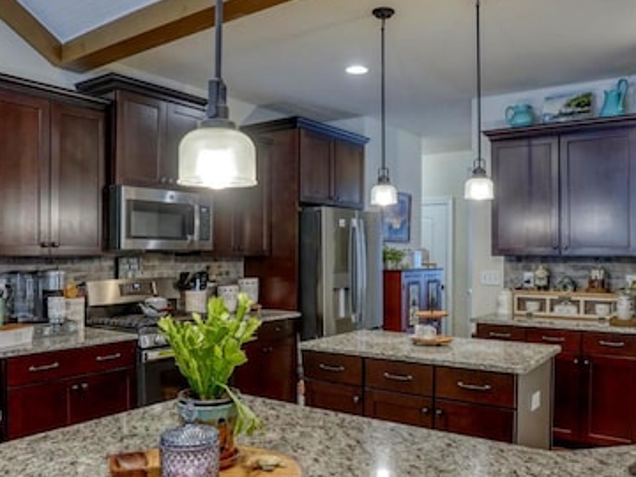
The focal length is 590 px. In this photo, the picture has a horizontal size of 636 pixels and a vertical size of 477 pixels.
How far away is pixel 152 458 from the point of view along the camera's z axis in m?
1.25

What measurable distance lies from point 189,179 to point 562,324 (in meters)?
3.23

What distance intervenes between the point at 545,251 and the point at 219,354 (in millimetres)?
3716

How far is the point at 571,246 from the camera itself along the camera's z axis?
4323 millimetres

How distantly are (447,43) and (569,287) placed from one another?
6.77 feet

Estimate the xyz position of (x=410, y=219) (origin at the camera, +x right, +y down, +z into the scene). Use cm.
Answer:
(106, -20, 675)

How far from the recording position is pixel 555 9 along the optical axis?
3.26 meters

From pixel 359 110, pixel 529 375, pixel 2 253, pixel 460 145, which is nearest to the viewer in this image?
pixel 529 375

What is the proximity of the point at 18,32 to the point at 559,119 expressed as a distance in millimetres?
3746

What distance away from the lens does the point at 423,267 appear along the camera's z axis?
6852 millimetres

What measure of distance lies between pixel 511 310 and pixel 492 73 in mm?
1789

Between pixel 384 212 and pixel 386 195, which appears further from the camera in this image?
pixel 384 212

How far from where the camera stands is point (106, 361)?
3.42m

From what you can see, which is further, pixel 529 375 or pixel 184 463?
pixel 529 375

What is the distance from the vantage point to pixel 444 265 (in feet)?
26.8

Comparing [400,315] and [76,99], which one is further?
[400,315]

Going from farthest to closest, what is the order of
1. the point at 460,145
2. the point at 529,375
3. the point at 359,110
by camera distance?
the point at 460,145 → the point at 359,110 → the point at 529,375

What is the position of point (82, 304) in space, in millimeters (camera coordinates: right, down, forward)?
(-1494, 427, 3839)

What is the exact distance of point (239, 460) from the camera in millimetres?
1307

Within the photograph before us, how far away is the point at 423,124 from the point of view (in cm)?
630

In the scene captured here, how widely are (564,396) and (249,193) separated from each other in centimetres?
295

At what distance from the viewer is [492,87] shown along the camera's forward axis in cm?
476

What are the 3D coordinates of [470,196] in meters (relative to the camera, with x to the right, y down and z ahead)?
(0.87, -0.23, 3.35)
